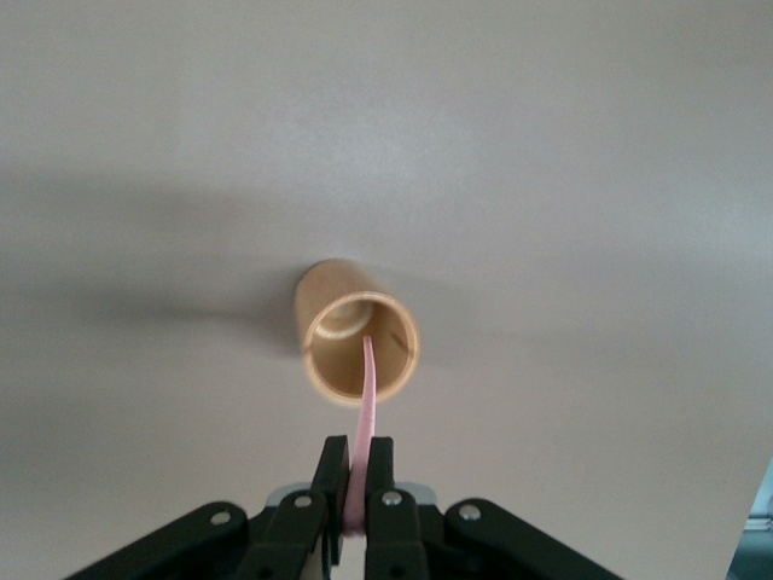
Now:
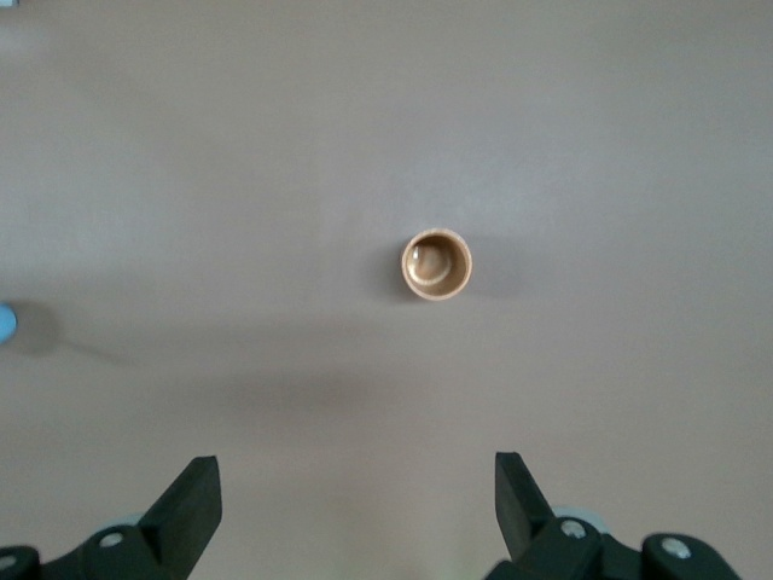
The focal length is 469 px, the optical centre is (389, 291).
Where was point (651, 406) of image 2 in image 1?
[570, 505]
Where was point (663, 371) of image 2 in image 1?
[593, 468]
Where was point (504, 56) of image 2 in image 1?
[512, 13]
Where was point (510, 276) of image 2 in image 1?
[447, 337]
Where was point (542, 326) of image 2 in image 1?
[473, 406]
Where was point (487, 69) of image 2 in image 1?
[484, 27]
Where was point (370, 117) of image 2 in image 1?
[285, 52]
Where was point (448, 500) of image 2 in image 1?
out of view
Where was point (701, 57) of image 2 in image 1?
[743, 96]
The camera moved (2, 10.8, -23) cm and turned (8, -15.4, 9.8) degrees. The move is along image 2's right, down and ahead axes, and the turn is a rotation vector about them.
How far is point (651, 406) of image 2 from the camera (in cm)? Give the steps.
Same point in image 1: (570, 505)
Lens distortion: small
Corrected for the turn = (570, 505) rotated by (-8, 15.4, -9.8) degrees = (813, 582)
Parallax in y = 582 - 406 = 176 px
Pixels from centre = 582 - 291 = 291 px
Depth = (focal length * move down - pixels from centre * move ahead) / parallax = (469 * 10.8 - 291 * (-23)) / 176 = (5065.2 - (-6693)) / 176 = 11758.2 / 176 = 66.8 cm
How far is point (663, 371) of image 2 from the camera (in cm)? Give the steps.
Same point in image 1: (593, 468)
Lens distortion: small
Corrected for the turn = (593, 468) rotated by (-8, 15.4, -9.8) degrees = (834, 531)
Parallax in x = 834 - 663 = 171 px
Pixels from centre = 834 - 389 = 445 px
Depth = (focal length * move right - pixels from centre * move ahead) / parallax = (469 * 2 - 445 * (-23)) / 171 = (938 - (-10235)) / 171 = 11173 / 171 = 65.3 cm
